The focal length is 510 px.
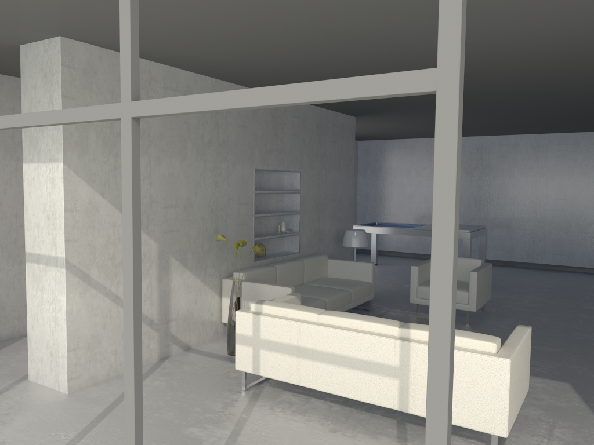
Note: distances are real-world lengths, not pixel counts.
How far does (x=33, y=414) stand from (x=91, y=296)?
2.82ft

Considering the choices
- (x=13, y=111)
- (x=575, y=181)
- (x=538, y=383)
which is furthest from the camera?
(x=575, y=181)

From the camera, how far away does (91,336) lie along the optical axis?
3820 millimetres

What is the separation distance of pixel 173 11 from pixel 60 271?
196 centimetres

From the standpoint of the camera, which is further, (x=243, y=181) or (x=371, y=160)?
(x=371, y=160)

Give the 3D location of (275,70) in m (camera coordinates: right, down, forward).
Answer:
(-0.18, -1.32, 4.48)

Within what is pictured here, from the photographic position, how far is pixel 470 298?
5.61 m

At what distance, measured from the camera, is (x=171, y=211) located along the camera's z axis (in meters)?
4.45

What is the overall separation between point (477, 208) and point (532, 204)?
99 cm

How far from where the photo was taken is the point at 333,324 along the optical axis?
11.1 ft

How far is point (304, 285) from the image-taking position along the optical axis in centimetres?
584

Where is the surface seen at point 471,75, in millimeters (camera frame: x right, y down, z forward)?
(1546, -1305, 4564)

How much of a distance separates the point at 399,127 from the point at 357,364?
6149mm

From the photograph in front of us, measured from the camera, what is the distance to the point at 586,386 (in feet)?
12.9

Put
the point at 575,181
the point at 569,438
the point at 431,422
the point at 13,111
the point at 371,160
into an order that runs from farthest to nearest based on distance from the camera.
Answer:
the point at 371,160 > the point at 575,181 > the point at 13,111 > the point at 569,438 > the point at 431,422

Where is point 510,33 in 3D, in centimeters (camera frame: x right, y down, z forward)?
(137, -122, 331)

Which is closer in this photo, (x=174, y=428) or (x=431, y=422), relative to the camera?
(x=431, y=422)

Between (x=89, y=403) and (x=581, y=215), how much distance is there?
8.67m

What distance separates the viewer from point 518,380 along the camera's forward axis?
3018mm

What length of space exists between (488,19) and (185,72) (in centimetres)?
257

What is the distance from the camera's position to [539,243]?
31.2 ft

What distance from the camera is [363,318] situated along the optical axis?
131 inches

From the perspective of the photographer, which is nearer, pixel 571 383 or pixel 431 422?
pixel 431 422
